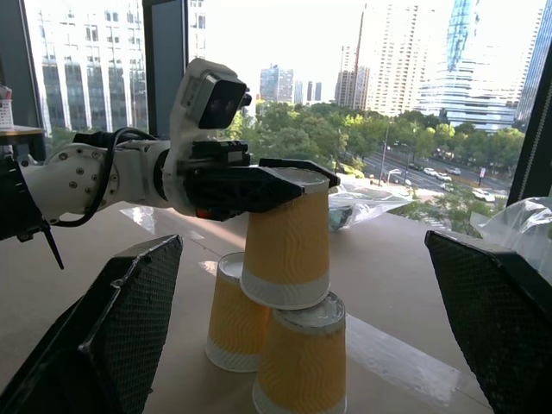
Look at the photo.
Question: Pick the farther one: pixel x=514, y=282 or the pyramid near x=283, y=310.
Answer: pyramid near x=283, y=310

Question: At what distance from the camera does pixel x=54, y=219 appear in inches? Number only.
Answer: 11.0

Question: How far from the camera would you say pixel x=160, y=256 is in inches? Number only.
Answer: 3.4

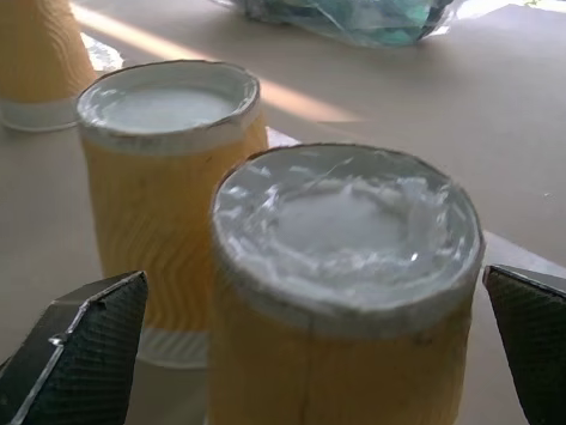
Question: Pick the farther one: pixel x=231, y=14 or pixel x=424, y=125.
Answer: pixel x=231, y=14

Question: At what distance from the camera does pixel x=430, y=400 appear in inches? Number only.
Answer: 3.8

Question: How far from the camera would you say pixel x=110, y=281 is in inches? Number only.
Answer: 3.4

